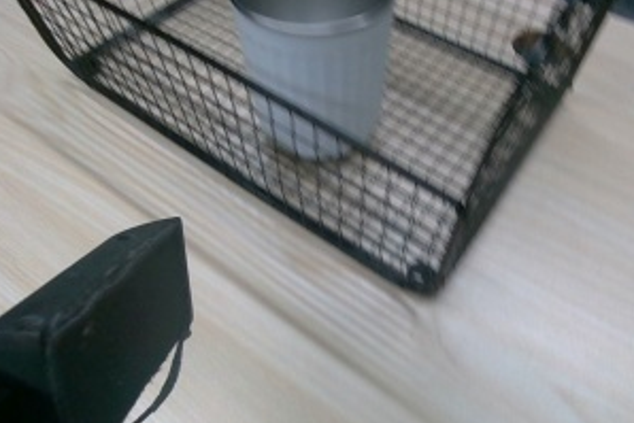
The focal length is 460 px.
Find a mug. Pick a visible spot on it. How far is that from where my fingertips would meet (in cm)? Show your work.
Where the fingertips would meet: pixel (408, 228), depth ≈ 11.2 cm
Mug: pixel (313, 43), depth ≈ 23.0 cm
Forward = object depth - fingertip depth = 23.0 - 11.2 = 11.8 cm
Right of the fingertips ≈ -3.7 cm
Down from the fingertips ≈ -8.5 cm
Straight-line distance = √(forward² + right² + down²) = √(11.8² + (-3.7)² + (-8.5)²) = 15.0 cm
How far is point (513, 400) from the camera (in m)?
0.229
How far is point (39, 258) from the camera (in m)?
0.264
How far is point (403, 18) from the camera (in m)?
0.394
